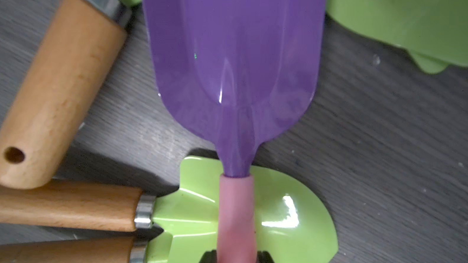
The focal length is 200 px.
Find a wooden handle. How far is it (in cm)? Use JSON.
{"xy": [84, 39], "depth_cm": 7.5}
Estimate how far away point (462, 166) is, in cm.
10.0
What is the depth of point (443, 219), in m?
0.110
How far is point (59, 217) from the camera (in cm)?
9.8
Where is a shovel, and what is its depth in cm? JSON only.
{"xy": [235, 24], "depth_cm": 7.9}
